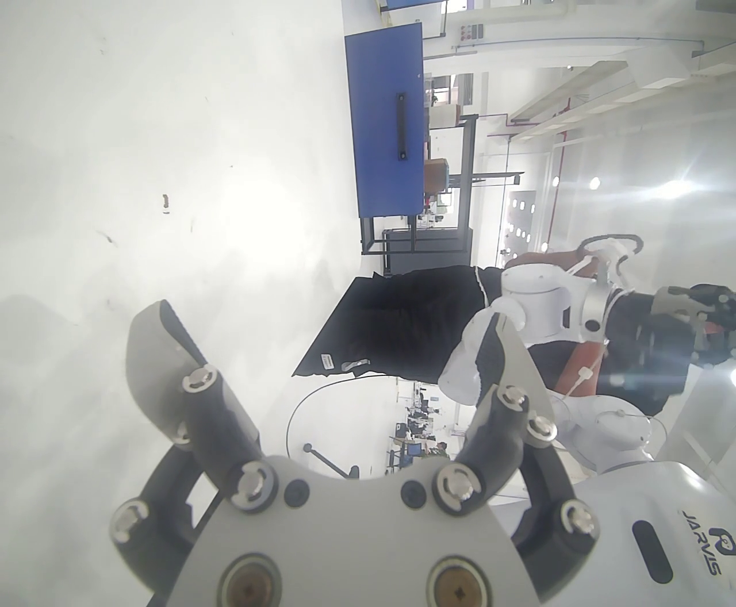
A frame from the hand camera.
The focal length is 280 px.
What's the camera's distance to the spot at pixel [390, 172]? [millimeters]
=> 667 mm
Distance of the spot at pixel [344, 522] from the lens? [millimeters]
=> 51 mm
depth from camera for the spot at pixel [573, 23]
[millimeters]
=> 3704 mm
